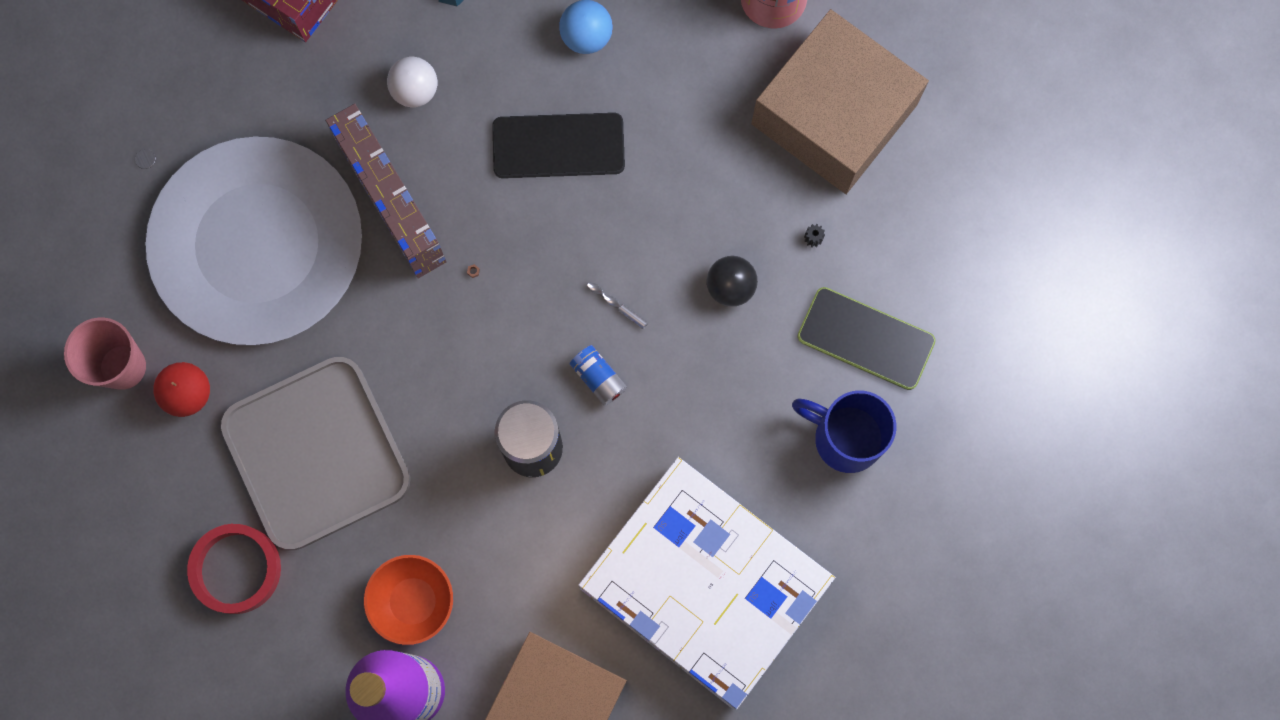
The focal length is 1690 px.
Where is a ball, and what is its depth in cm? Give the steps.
Location: (412, 82)
Edges: (387, 82), (436, 82)
Size in the image = 436 - 387 = 49 px
Physical size ≈ 5.5 cm
Depth = focal length · physical size / size in the image = 1690 · 5.5 / 49 = 189.7 cm
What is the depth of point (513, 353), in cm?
188.7
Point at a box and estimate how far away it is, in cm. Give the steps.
Location: (706, 583)
Edges: (627, 522), (784, 643)
Size in the image = √((784 - 627)² + (643 - 522)²) = 198 px
Physical size ≈ 20.6 cm
Depth = focal length · physical size / size in the image = 1690 · 20.6 / 198 = 175.8 cm
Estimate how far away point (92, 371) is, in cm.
185.1
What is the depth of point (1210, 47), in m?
1.962
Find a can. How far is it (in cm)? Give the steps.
Location: (529, 438)
Edges: (501, 452), (557, 425)
Size in the image = √((557 - 501)² + (452 - 425)²) = 62 px
Physical size ≈ 6.4 cm
Depth = focal length · physical size / size in the image = 1690 · 6.4 / 62 = 174.5 cm
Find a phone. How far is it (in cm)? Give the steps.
Location: (866, 338)
Edges: (807, 312), (925, 364)
Size in the image = √((925 - 807)² + (364 - 312)²) = 129 px
Physical size ≈ 14.3 cm
Depth = focal length · physical size / size in the image = 1690 · 14.3 / 129 = 187.3 cm
